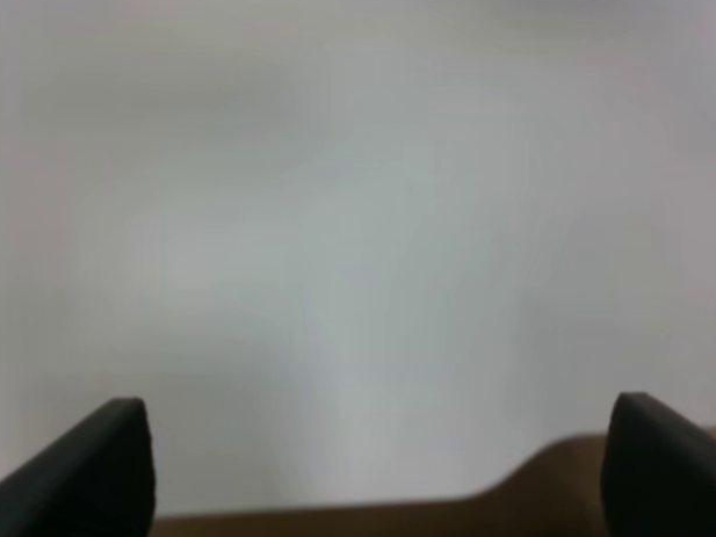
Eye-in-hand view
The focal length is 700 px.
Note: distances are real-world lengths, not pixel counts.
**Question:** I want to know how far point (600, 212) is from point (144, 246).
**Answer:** 235 millimetres

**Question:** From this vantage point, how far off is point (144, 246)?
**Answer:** 357 millimetres

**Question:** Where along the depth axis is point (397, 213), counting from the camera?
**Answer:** 365 millimetres

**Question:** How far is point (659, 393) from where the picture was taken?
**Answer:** 337 millimetres

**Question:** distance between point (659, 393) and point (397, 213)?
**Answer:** 154 millimetres

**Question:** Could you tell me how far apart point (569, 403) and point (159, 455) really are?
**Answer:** 193 millimetres

